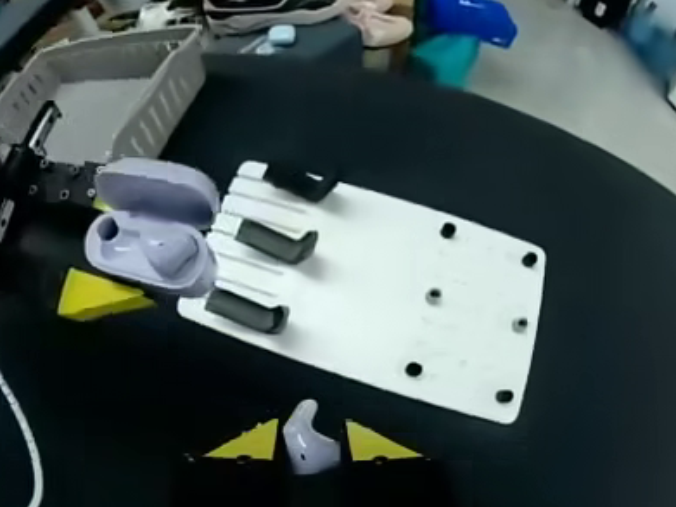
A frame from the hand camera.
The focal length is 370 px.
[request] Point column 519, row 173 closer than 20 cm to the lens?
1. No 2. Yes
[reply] 1
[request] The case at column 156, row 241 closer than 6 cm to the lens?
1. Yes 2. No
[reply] 2
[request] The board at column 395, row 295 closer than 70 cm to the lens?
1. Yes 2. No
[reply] 1
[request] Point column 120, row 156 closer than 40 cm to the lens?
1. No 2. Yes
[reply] 2
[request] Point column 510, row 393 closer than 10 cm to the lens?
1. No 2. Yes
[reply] 1
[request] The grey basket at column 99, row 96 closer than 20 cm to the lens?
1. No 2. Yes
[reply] 1
